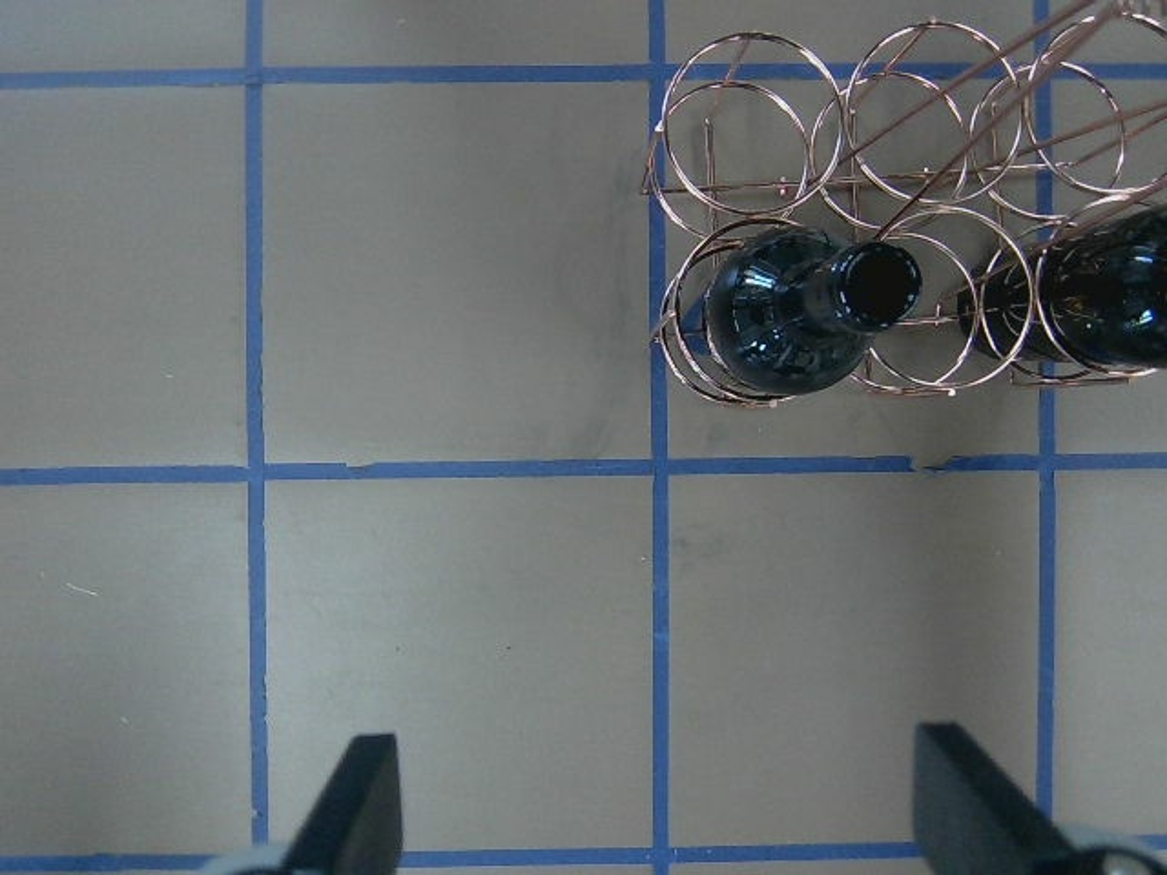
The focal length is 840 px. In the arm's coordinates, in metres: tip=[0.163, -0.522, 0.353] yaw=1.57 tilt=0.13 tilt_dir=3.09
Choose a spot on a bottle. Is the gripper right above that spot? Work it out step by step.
Bottle: at (799, 301)
Where the gripper would land: (606, 555)
Error right in the picture ≈ 0.068 m
Error up in the picture ≈ 0.113 m
Picture right, in the arm's axes = (cos(yaw), sin(yaw)) = (cos(1.57), sin(1.57)) = (0.001, 1.000)
Picture up, in the arm's axes = (-sin(yaw), cos(yaw)) = (-1.000, 0.001)
Move = error right × picture right + error up × picture up = 0.068 × (0.001, 1.000) + 0.113 × (-1.000, 0.001) = (-0.113, 0.068) m
Goal = tip + move = (0.163, -0.522) + (-0.113, 0.068) = (0.050, -0.454) m
Distance to move = √((-0.113)² + 0.068²) = 0.132 m
Lined up (within 0.02 m)? 0.132 ≥ 0.02, so no
